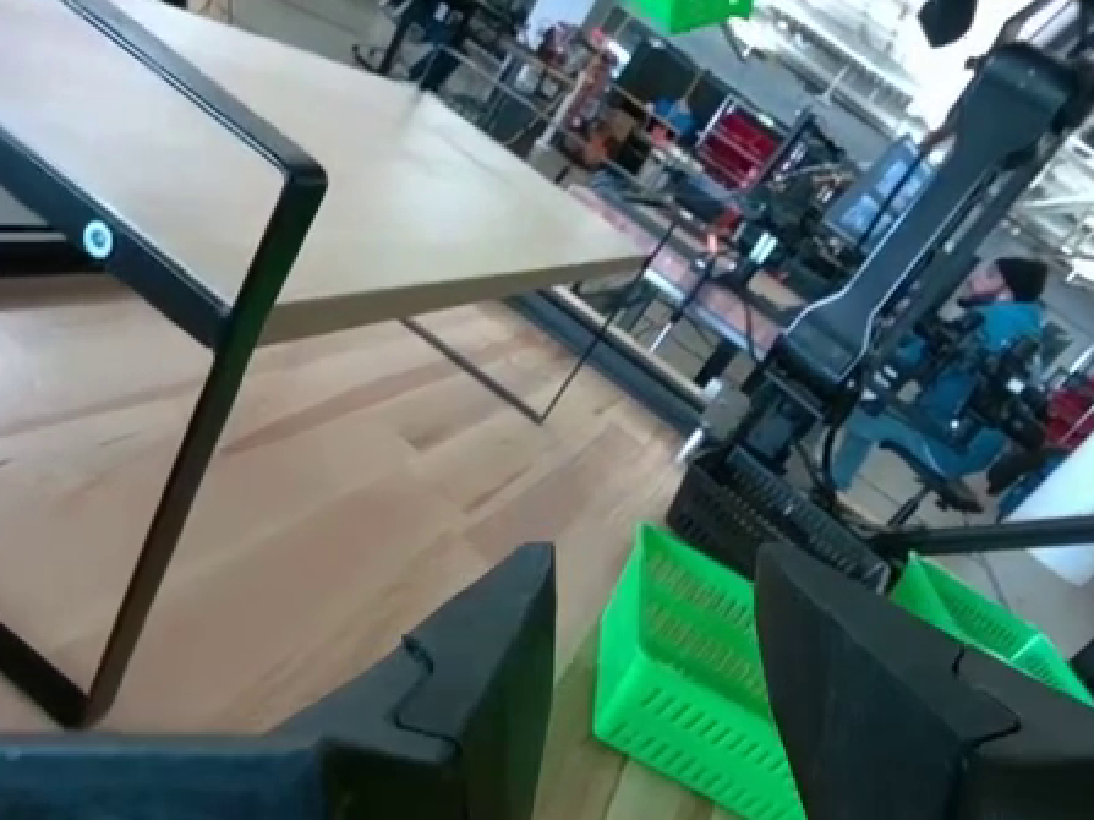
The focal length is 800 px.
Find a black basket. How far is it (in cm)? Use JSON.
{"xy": [735, 510], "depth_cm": 57.4}
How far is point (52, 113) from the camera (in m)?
0.183
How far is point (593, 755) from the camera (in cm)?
33.9
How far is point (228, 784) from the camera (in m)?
0.034
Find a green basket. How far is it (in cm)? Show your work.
Position in the image: (931, 593)
Edges: (902, 576), (1075, 673)
Size in pixels = √((1075 − 902)² + (673 − 576)²) = 198 px
Actual size ≈ 15.7 cm
Distance from the camera = focal length × actual size ÷ size in pixels = 800 × 15.7 ÷ 198 = 63.4 cm
